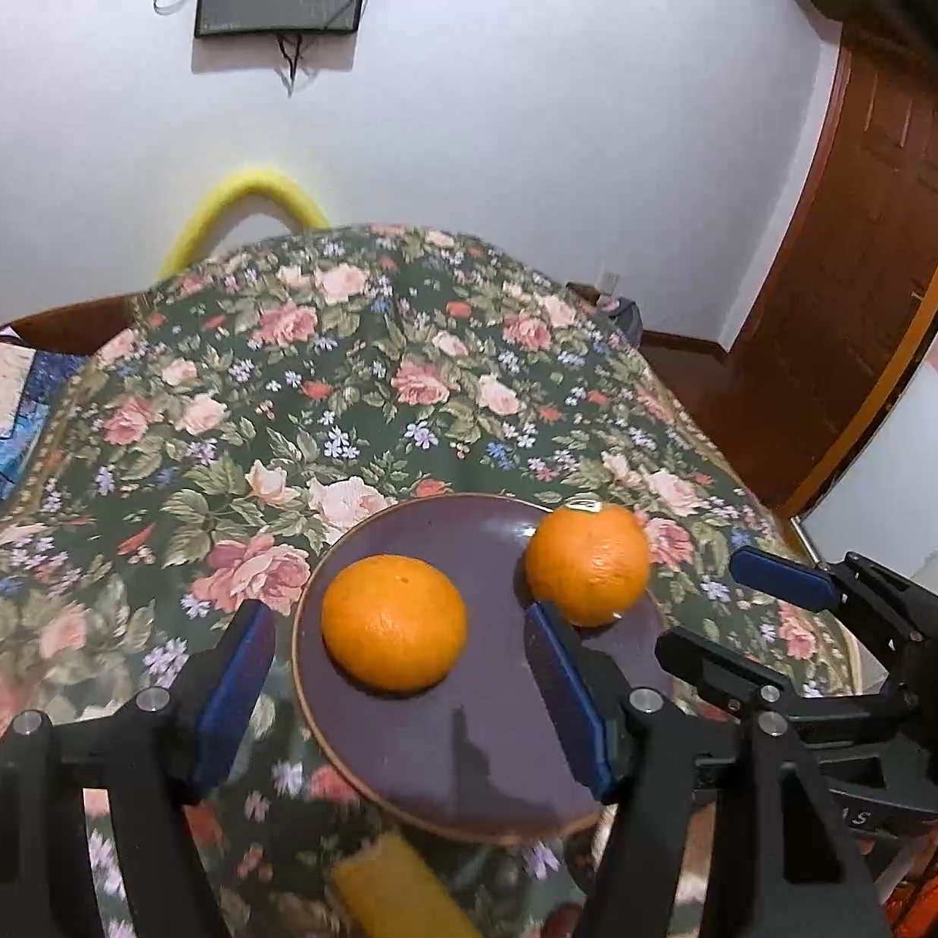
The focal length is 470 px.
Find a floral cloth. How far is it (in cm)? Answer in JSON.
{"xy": [416, 394], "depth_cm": 36.7}
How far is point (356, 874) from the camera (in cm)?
12.1
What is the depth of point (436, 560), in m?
0.25
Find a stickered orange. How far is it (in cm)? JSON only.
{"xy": [587, 565], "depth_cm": 20.7}
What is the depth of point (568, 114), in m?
1.00
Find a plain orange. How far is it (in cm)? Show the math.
Position in the image: (395, 621)
Opposite edges: (320, 624), (468, 624)
Size in pixels = 468 - 320 = 148 px
Physical size ≈ 6.2 cm
Depth = focal length · physical size / size in pixels = 470 · 6.2 / 148 = 19.7 cm
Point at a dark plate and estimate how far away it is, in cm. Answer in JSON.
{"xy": [477, 758], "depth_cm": 18.0}
